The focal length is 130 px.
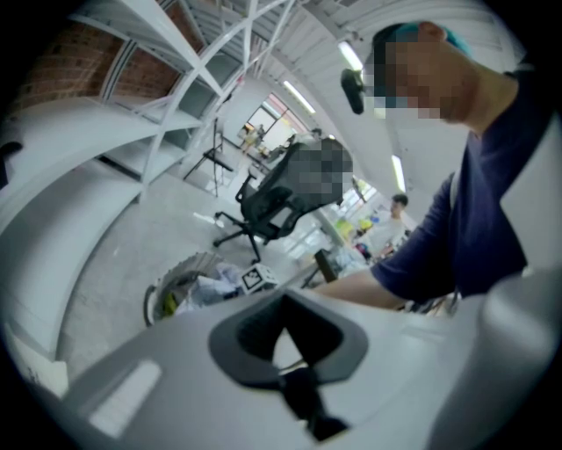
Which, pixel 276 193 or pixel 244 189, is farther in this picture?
pixel 244 189

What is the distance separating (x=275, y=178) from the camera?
2.599 feet

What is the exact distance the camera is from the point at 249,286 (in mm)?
317

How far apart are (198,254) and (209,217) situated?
32.65 inches

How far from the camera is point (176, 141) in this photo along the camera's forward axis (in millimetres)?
1204

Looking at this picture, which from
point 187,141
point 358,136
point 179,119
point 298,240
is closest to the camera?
point 179,119

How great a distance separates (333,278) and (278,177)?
63.4 cm

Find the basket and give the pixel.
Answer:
(162,295)

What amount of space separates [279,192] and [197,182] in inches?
45.78

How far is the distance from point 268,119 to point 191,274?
5235 mm

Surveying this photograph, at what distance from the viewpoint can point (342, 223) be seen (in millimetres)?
938

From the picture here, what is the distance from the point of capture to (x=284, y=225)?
963 millimetres

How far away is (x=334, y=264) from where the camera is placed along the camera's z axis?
664 mm

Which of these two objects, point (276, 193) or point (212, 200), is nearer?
point (276, 193)

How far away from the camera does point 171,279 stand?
384 mm

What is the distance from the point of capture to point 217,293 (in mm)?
330

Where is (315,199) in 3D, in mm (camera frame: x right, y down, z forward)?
(235, -184, 907)

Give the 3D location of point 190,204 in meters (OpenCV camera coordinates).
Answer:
(-0.868, -0.199, 1.109)
